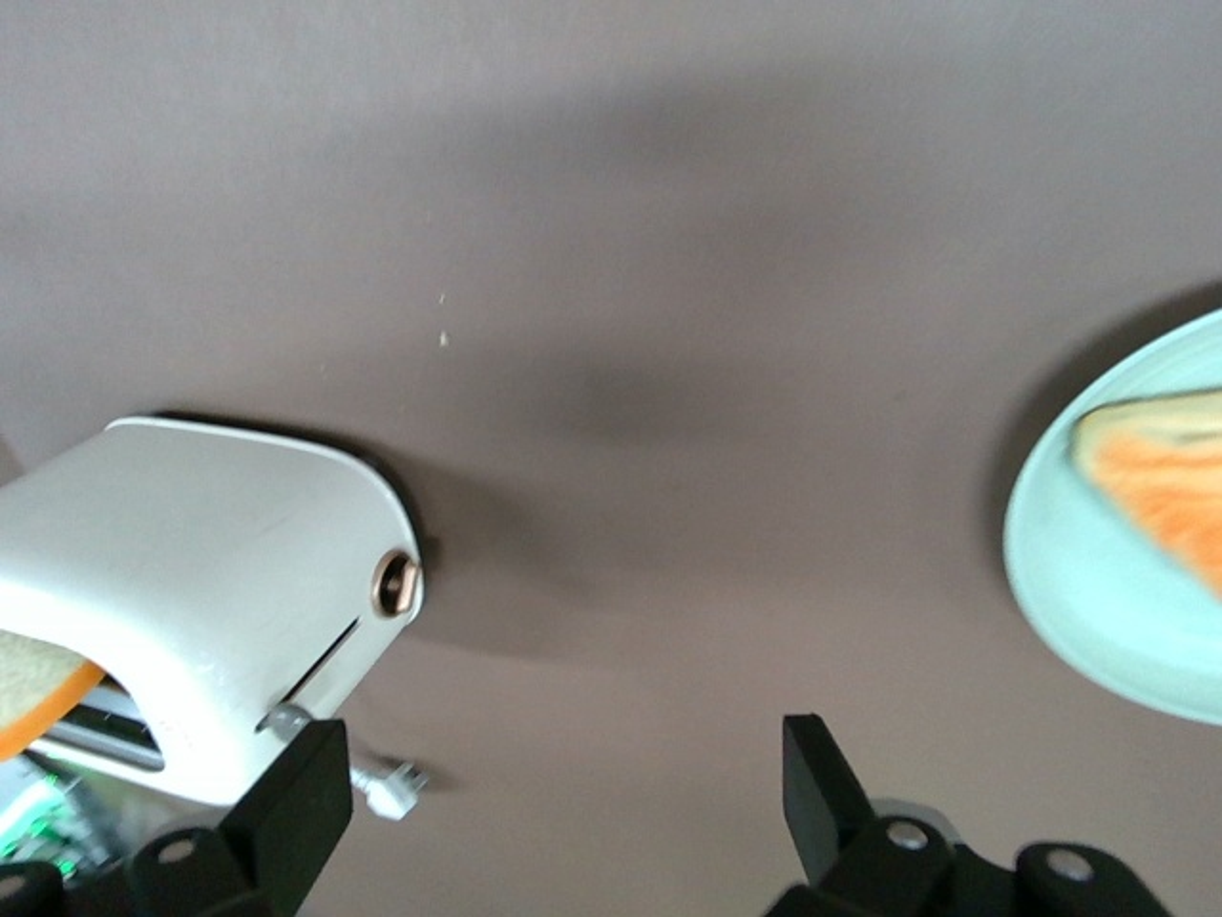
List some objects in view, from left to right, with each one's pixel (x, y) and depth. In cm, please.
bread slice: [41, 682], 32.8 cm
white toaster: [220, 577], 33.3 cm
light blue plate: [1123, 614], 31.7 cm
bread slice: [1158, 461], 26.4 cm

